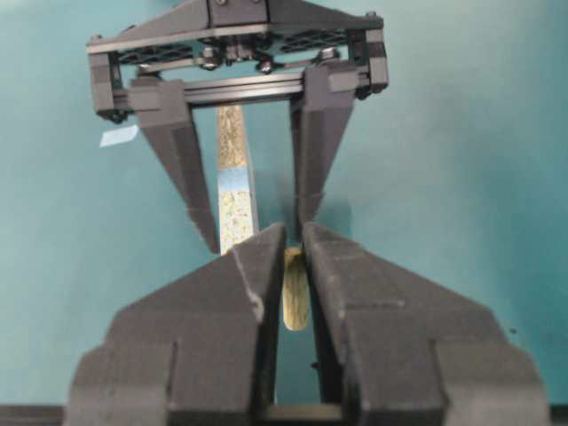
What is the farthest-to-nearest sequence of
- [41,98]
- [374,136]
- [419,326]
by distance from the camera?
[41,98]
[374,136]
[419,326]

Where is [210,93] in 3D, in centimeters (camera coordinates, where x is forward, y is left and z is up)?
(30.7, 3.7, 6.8)

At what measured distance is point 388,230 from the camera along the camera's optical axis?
338 mm

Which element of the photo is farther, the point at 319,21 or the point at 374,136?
the point at 374,136

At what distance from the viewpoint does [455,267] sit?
0.31 meters

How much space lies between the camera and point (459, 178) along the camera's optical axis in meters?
0.36

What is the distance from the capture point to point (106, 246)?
0.36 meters

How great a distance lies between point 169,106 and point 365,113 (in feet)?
0.59

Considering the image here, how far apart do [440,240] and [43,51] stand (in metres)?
0.45

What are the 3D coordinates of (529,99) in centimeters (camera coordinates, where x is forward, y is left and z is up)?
(41.4, -17.9, 8.7)

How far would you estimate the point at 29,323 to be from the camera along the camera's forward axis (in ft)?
1.05

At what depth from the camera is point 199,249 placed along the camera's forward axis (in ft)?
1.13

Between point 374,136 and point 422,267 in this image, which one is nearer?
point 422,267

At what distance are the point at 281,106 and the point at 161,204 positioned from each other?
0.13 m

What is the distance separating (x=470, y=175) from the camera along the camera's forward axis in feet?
1.20

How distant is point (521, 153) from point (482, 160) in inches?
0.98

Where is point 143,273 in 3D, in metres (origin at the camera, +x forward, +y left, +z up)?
(0.337, 0.080, -0.031)

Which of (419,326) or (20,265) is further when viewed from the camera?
(20,265)

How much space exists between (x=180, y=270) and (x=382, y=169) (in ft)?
0.48

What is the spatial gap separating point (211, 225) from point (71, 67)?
32.1cm

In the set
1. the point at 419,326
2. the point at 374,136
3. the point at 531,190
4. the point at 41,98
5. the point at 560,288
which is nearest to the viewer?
the point at 419,326

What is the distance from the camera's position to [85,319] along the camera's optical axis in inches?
12.52

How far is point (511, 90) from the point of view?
42.6cm
